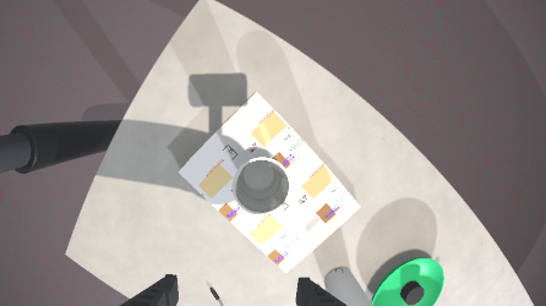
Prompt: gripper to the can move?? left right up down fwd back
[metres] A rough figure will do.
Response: right: 0.16 m, down: 0.14 m, forward: 0.20 m

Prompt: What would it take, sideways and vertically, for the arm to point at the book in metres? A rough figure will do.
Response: right: 0.10 m, up: 0.02 m

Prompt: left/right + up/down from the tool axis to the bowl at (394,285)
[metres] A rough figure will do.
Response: right: 0.30 m, down: 0.19 m

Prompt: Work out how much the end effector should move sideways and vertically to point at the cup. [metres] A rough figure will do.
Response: right: 0.03 m, up: 0.01 m

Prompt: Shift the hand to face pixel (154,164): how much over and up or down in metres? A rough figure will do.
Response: left: 0.13 m, up: 0.04 m

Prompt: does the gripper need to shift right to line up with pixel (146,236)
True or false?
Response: false

